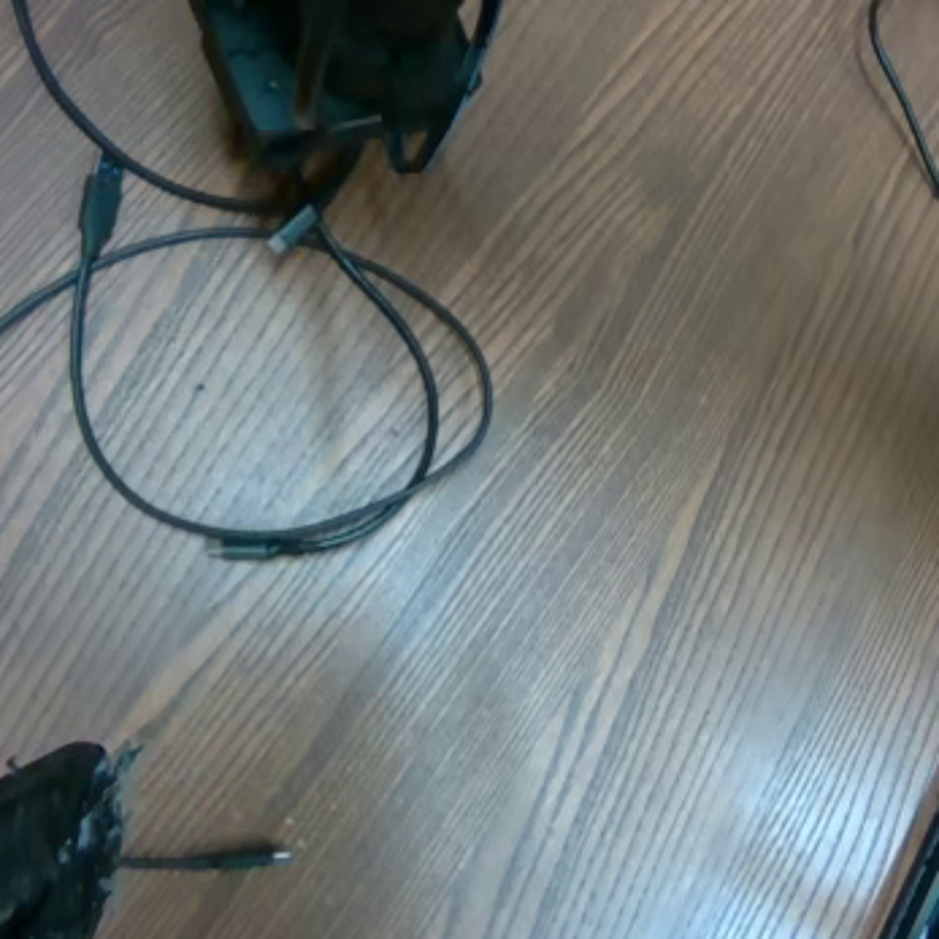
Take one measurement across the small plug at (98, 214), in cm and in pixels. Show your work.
Actual span ≈ 5.0 cm
Edges: (89, 259), (110, 158)
Span in the image = √((110 - 89)² + (259 - 158)²) = 103 px
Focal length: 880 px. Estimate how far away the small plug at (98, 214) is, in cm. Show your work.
Depth = focal length · actual span / span in the image = 880 · 5.0 / 103 = 42.7 cm
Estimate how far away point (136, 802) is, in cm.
37.5
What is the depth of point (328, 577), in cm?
40.8
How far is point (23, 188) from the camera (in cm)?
39.9
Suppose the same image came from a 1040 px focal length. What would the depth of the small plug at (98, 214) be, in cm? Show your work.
Depth = focal length · actual span / span in the image = 1040 · 5.0 / 103 = 50.5 cm
